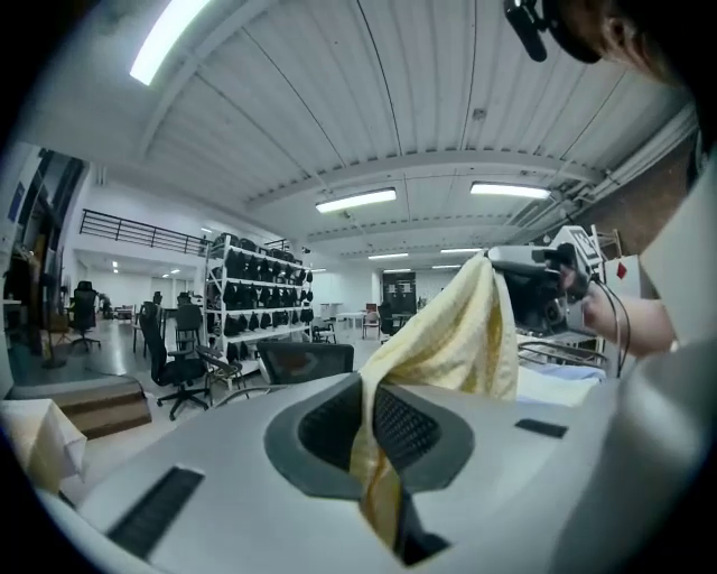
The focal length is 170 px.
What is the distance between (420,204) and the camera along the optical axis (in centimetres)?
294.2

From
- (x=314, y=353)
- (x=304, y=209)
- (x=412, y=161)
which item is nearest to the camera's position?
(x=314, y=353)

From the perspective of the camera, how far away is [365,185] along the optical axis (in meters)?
2.399

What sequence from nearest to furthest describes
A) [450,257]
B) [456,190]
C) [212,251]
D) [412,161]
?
[412,161] → [212,251] → [456,190] → [450,257]

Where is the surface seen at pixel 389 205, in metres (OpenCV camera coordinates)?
(0.529, -1.590, 3.034)

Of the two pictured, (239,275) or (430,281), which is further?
(430,281)

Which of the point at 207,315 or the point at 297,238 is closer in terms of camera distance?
the point at 207,315

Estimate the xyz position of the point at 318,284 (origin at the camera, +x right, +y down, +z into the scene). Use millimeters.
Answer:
(-1400, -133, 5390)

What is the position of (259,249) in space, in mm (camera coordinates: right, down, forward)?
(-1723, -655, 2553)

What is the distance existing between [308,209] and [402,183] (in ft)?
5.947

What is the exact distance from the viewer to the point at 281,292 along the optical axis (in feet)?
9.441

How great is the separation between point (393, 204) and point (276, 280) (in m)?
2.610

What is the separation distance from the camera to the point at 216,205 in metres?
2.093

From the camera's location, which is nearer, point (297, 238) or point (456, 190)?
point (456, 190)

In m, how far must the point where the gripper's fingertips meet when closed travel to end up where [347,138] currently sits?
2.251

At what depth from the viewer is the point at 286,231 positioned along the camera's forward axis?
3.614 meters

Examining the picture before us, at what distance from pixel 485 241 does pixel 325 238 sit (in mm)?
4705

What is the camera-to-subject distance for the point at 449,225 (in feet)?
11.187

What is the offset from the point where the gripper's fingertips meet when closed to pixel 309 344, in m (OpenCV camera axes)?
(-0.253, 0.213, 0.646)

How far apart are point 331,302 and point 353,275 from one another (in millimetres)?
1140

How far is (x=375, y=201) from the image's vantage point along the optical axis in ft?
7.288

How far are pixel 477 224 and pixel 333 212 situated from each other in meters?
3.166

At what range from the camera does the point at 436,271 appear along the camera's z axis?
16.894ft

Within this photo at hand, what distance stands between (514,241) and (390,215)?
151.74 inches

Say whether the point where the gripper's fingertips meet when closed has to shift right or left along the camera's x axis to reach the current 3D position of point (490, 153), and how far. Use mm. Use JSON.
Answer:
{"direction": "right", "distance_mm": 1559}

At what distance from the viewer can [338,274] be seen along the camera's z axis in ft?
17.410

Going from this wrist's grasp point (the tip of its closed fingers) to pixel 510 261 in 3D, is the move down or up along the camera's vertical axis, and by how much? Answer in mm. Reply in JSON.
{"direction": "up", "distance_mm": 84}
